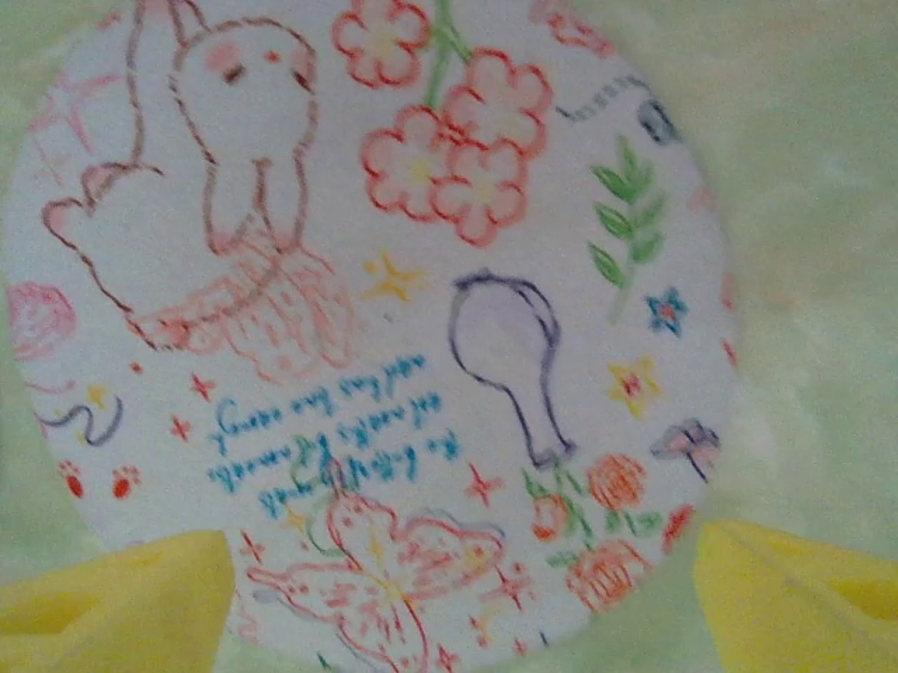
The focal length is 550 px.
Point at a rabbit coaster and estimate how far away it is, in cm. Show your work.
Position in the image: (380, 323)
Endpoints: (13, 336), (734, 336)
Apparent span = 734 - 13 = 721 px
True span ≈ 17.4 cm
Distance from the camera = focal length * true span / apparent span = 550 * 17.4 / 721 = 13.3 cm
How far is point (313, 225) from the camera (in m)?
0.124
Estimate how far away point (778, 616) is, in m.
0.071
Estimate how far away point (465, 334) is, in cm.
12.9
